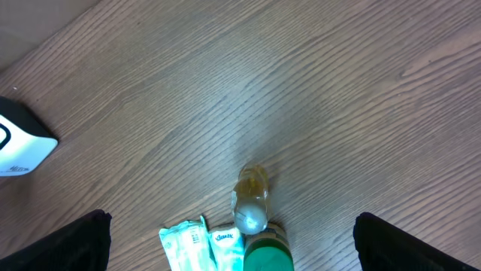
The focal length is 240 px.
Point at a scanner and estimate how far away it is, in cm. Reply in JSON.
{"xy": [18, 144], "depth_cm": 36.4}
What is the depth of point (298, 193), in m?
0.386
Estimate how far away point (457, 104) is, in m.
0.363
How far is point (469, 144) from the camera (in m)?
0.363
